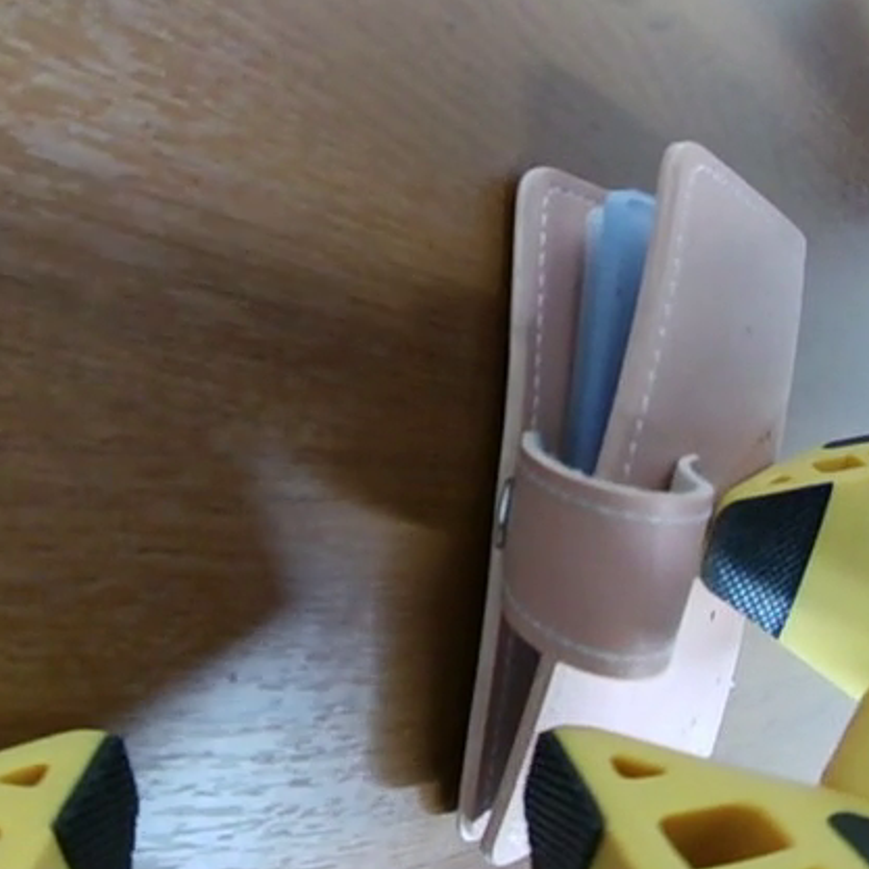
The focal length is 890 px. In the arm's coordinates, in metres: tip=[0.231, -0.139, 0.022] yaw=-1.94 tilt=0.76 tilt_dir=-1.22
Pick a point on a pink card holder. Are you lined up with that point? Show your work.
Pink card holder: pixel (607, 636)
Spot straight below the gripper: (288, 706)
Error right in the image ≈ 0.032 m
Error up in the image ≈ 0.009 m
Image right, in the arm's axes = (cos(yaw), sin(yaw)) = (cos(-1.94), sin(-1.94)) = (-0.361, -0.933)
Image up, in the arm's axes = (-sin(yaw), cos(yaw)) = (0.933, -0.361)
Move = error right × image right + error up × image up = 0.032 × (-0.361, -0.933) + 0.009 × (0.933, -0.361) = (-0.003, -0.033) m
Target = tip + move = (0.231, -0.139) + (-0.003, -0.033) = (0.228, -0.172) m
Length of the move = √((-0.003)² + (-0.033)²) = 0.033 m
Lined up (within 0.02 m)? 0.033 ≥ 0.02, so no
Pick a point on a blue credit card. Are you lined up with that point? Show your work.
Blue credit card: pixel (619, 228)
Spot straight below the gripper: (288, 706)
Error right in the image ≈ 0.053 m
Error up in the image ≈ 0.062 m
Image right, in the arm's axes = (cos(yaw), sin(yaw)) = (cos(-1.94), sin(-1.94)) = (-0.361, -0.933)
Image up, in the arm's axes = (-sin(yaw), cos(yaw)) = (0.933, -0.361)
Move = error right × image right + error up × image up = 0.053 × (-0.361, -0.933) + 0.062 × (0.933, -0.361) = (0.039, -0.072) m
Target = tip + move = (0.231, -0.139) + (0.039, -0.072) = (0.270, -0.211) m
Length of the move = √(0.039² + (-0.072)²) = 0.082 m
Lined up (within 0.02 m)? 0.082 ≥ 0.02, so no
